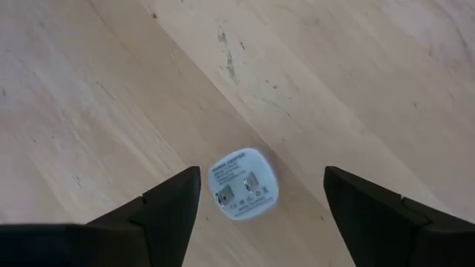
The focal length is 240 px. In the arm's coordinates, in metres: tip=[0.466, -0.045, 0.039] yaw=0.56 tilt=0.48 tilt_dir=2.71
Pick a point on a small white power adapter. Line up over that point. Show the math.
Small white power adapter: at (241, 175)
Where the gripper would land: (262, 176)
Gap right in the image ≈ -0.008 m
Gap up in the image ≈ 0.000 m
Image right, in the arm's axes = (cos(yaw), sin(yaw)) = (cos(0.56), sin(0.56)) = (0.847, 0.531)
Image up, in the arm's axes = (-sin(yaw), cos(yaw)) = (-0.531, 0.847)
Move = gap right × image right + gap up × image up = -0.008 × (0.847, 0.531) + 0.000 × (-0.531, 0.847) = (-0.007, -0.004) m
Target = tip + move = (0.466, -0.045) + (-0.007, -0.004) = (0.459, -0.049) m
Distance to move = √((-0.007)² + (-0.004)²) = 0.008 m
Lined up to begin with (within 0.02 m)? 0.008 < 0.02, so yes
